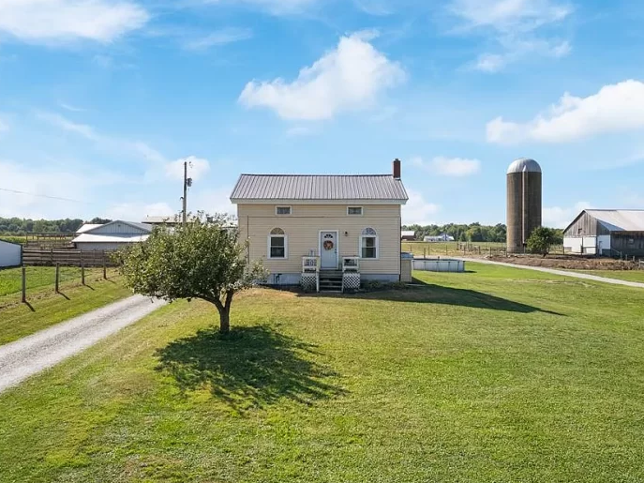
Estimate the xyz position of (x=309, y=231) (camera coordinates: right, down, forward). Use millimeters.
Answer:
(-605, -497, 21434)

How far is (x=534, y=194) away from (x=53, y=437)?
5513cm

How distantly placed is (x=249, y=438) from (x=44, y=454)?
9.64 feet

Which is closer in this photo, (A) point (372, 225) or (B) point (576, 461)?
(B) point (576, 461)

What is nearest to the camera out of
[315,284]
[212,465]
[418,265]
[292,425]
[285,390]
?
[212,465]

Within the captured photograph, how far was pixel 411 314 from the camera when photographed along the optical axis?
15734 millimetres

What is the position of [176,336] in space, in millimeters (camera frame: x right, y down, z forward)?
(-4210, 2745, 12596)

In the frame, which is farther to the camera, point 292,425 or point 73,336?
point 73,336

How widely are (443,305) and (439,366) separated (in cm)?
790

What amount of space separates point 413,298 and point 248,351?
31.8 feet

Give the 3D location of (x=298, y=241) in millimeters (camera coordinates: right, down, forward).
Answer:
(-1158, 8, 21441)

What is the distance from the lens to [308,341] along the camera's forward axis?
1199cm

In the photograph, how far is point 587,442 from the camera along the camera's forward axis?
685 cm

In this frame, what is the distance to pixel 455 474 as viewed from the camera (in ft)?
19.5

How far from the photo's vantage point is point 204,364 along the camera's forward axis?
33.4ft

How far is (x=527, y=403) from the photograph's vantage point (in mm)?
8232

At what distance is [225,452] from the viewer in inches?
252

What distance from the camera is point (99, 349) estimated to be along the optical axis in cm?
1157

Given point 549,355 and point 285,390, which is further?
point 549,355

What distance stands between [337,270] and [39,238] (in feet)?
141

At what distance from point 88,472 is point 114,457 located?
412 mm

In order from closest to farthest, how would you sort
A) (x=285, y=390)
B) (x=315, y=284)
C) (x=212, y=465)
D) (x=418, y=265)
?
(x=212, y=465), (x=285, y=390), (x=315, y=284), (x=418, y=265)

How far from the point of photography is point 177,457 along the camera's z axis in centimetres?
625
